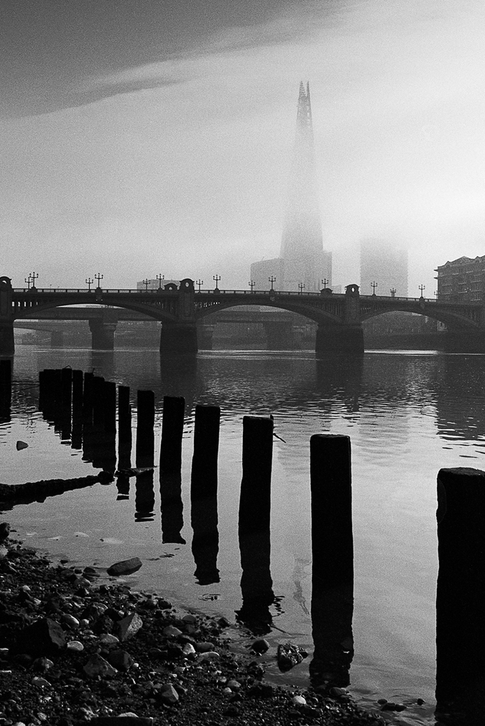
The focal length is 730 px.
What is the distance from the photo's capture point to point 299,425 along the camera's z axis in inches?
1071

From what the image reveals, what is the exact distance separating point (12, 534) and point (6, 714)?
6150 mm

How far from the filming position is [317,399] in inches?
1563

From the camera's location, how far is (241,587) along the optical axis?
8813 mm

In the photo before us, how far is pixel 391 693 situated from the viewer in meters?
6.02

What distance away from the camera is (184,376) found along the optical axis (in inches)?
2452

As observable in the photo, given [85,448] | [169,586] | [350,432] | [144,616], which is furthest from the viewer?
[350,432]

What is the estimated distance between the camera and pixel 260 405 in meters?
35.2

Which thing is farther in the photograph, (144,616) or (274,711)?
(144,616)

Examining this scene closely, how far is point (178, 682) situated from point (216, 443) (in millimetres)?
7169

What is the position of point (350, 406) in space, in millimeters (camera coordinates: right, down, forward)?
(5270, 2124, 35530)

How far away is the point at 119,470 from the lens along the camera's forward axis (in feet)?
53.1

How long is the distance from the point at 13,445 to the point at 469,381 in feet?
133

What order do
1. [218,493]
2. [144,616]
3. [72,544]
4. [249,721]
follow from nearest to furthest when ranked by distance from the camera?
[249,721] < [144,616] < [72,544] < [218,493]

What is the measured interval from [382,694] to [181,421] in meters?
9.94

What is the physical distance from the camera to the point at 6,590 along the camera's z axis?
25.0ft

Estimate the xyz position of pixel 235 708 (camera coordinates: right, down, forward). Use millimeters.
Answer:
(-53, 2556, 5389)

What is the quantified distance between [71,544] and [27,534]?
0.93 metres

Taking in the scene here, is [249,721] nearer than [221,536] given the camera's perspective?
Yes

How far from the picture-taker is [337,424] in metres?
27.7

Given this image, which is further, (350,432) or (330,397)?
(330,397)

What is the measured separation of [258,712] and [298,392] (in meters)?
39.0

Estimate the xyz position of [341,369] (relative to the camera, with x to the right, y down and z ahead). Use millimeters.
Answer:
(10131, 726, 74797)
